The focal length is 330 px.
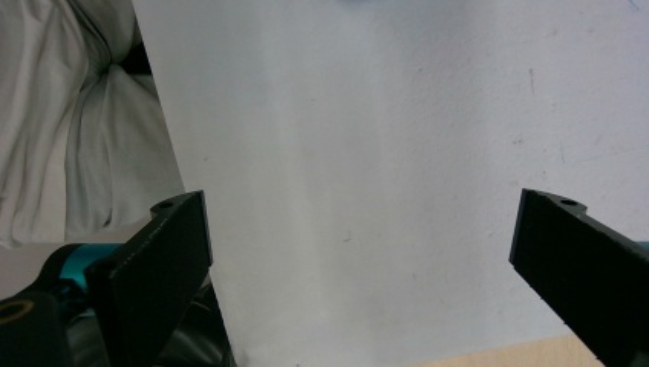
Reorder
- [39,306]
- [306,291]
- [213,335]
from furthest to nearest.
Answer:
1. [213,335]
2. [306,291]
3. [39,306]

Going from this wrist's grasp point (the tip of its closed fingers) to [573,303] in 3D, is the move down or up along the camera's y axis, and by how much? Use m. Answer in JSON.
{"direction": "down", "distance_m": 0.021}

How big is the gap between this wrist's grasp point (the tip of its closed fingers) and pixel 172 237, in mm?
56

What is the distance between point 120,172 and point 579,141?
1.261 feet

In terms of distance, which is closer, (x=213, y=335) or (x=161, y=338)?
(x=161, y=338)

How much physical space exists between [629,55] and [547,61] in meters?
0.052

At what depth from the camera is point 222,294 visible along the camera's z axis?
23.4 centimetres

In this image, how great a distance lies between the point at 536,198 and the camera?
0.286ft

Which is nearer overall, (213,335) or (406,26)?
(406,26)

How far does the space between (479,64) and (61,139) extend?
365mm

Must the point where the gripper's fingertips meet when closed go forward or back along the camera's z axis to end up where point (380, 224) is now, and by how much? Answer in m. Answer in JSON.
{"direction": "forward", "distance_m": 0.113}

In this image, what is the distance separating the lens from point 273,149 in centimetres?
22.0

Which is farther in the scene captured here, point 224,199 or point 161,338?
point 224,199

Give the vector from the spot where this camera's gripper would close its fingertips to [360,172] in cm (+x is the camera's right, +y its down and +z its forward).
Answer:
(1.5, -1.4, 10.9)

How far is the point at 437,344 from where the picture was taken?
237mm

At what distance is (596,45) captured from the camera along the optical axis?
0.688ft

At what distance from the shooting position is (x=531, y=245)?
8.8 centimetres

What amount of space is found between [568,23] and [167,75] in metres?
0.258

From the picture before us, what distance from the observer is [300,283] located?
9.14 inches

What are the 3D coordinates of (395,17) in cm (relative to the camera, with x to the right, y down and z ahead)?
(4.5, -10.4, 20.9)

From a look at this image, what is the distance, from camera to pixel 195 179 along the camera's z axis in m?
0.224

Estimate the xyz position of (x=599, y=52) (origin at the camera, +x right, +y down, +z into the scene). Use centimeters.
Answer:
(17.5, -8.3, 21.0)

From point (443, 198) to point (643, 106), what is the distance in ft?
0.462

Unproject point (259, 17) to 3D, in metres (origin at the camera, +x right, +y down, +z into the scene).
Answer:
(-0.041, -0.105, 0.209)

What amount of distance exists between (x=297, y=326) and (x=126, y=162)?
9.12 inches

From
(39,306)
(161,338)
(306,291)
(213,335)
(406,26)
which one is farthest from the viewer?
(213,335)

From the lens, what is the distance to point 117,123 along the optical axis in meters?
0.329
